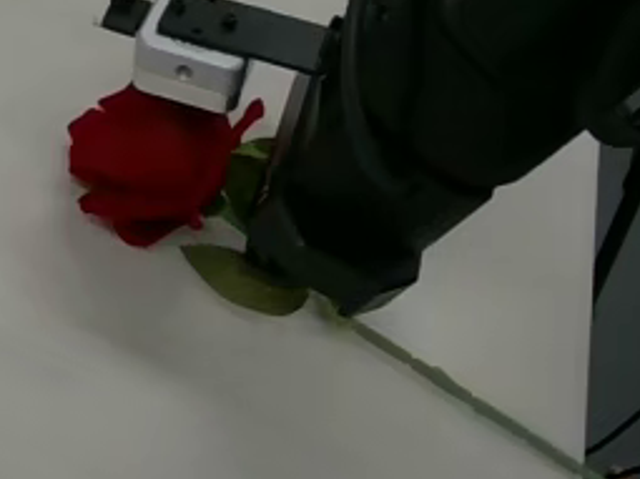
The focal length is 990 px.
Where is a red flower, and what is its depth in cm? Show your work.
Location: (144, 169)
Opposite edges: (70, 158), (225, 176)
Size in the image = sqrt((225 - 70)^2 + (176 - 158)^2) = 156 px
True size ≈ 6.5 cm
Depth = focal length * true size / size in the image = 990 * 6.5 / 156 = 41.2 cm
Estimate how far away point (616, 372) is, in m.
1.542
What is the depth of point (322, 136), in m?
0.343
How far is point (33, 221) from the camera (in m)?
0.417
